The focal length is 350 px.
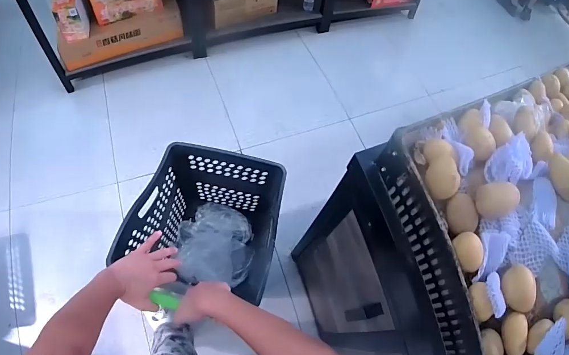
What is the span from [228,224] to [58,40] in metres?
1.25

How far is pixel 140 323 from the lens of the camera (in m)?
1.25

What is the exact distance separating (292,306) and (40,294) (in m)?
1.08

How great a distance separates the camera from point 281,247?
1433 mm

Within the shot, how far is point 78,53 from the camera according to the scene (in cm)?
145.1

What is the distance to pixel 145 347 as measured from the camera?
3.810 ft

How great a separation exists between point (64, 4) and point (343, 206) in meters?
1.45

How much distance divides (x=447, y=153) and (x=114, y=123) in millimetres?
1569

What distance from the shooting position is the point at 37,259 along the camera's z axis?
1.25 meters

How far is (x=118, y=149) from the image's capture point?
5.094ft

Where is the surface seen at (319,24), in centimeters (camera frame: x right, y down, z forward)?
(25.4, -91.4, 199.4)

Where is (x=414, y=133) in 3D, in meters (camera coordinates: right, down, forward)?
(0.250, -0.074, 0.624)

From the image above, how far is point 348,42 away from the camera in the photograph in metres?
1.99

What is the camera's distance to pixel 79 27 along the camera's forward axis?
1.33 m

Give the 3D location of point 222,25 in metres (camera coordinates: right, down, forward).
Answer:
(-0.302, -0.809, 1.723)

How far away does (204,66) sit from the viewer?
1.83m

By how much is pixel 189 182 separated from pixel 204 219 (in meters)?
0.17
